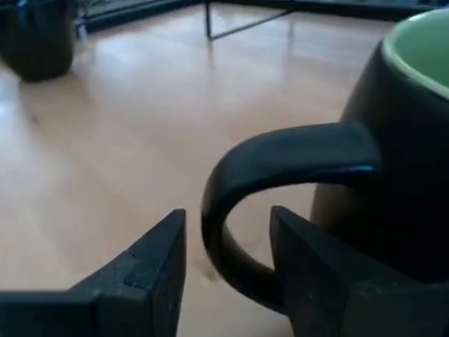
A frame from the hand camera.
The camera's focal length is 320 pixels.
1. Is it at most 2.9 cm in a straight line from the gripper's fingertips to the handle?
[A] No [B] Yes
[A] No
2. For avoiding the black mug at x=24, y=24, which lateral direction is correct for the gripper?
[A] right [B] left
[A] right
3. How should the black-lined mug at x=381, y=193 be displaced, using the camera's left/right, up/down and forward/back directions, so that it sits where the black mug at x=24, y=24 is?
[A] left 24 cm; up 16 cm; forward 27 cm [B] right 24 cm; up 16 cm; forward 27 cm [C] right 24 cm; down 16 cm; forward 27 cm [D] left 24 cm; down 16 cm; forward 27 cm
[A] left 24 cm; up 16 cm; forward 27 cm
